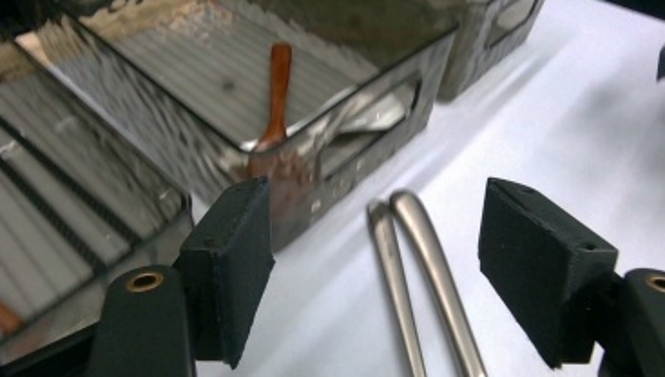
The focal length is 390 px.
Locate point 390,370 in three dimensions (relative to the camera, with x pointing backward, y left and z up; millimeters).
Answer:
(-172, -25, -80)

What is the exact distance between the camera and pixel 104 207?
21.2cm

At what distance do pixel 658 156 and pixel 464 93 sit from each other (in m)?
0.141

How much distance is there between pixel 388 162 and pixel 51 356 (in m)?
0.210

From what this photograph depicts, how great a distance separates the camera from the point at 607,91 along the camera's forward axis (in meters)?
0.314

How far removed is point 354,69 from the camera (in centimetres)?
30.6

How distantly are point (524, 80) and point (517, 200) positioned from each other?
273mm

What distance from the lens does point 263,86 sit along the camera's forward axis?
0.294m

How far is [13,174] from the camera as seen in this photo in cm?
22.7

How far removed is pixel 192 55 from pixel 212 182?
16.9 cm

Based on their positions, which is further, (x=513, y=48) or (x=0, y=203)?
(x=513, y=48)

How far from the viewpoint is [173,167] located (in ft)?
0.731

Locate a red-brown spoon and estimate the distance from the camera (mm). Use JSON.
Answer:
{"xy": [276, 100], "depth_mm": 275}

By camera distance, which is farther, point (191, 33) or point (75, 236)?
point (191, 33)

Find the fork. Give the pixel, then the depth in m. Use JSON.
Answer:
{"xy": [397, 292], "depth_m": 0.191}

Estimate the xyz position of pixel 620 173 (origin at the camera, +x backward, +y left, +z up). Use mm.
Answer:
(-256, -193, 10)

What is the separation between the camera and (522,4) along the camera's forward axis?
0.292 m

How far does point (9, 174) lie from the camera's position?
0.745 ft

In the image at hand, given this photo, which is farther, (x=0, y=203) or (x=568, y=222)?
(x=0, y=203)
